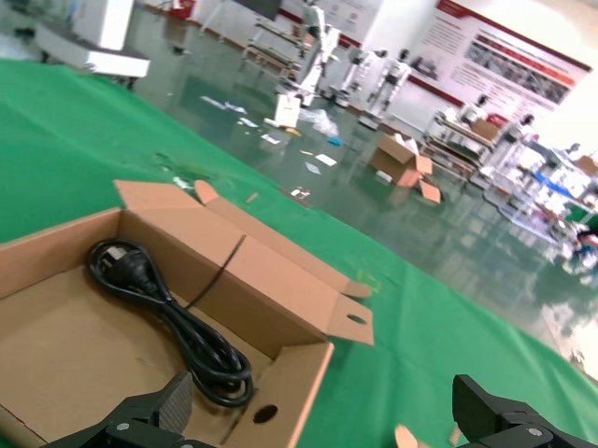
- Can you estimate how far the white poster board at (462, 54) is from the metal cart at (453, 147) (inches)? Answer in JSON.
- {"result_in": 60.5}
